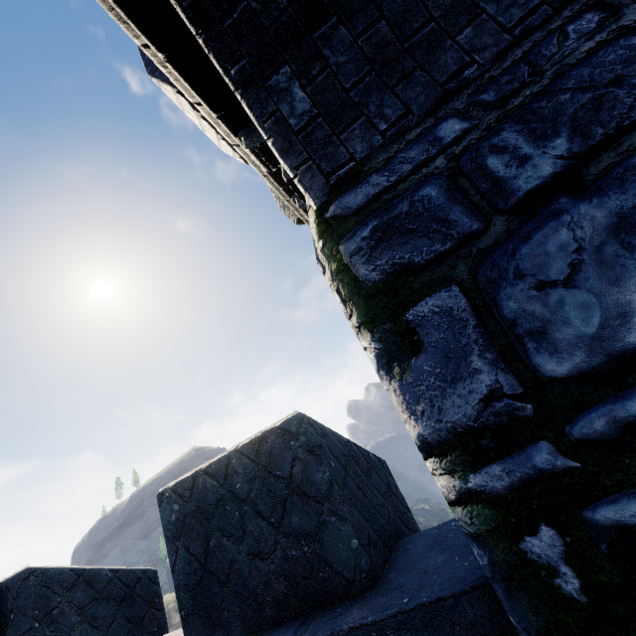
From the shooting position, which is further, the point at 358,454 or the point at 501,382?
the point at 358,454

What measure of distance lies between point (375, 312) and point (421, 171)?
69 centimetres

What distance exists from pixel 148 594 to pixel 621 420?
4534mm

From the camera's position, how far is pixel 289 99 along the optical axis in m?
1.76

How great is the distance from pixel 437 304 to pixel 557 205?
0.57 m

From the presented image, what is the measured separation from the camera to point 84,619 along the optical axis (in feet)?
9.52

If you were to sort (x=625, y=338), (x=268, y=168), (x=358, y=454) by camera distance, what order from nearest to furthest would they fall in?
(x=625, y=338)
(x=358, y=454)
(x=268, y=168)

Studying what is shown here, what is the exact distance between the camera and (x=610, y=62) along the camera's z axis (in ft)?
4.07

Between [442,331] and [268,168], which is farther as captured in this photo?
[268,168]

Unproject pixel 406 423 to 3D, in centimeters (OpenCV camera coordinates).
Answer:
(38, 45, 134)

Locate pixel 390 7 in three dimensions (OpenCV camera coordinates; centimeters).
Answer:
(36, -156, 160)

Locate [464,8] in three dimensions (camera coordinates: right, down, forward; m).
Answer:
(0.70, -1.49, 1.53)

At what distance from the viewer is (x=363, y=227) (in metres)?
1.54

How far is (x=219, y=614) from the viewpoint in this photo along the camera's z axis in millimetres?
1927

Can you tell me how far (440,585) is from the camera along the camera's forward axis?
1.34 m

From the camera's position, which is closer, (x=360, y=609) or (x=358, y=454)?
(x=360, y=609)

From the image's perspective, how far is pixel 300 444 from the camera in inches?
76.7

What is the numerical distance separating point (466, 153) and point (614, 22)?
706 mm

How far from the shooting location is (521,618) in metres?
1.04

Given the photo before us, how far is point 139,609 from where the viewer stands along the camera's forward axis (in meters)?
3.28

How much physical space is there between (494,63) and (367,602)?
2573 mm

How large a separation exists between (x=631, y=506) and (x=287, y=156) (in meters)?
2.03

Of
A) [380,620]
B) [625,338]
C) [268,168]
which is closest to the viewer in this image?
[625,338]
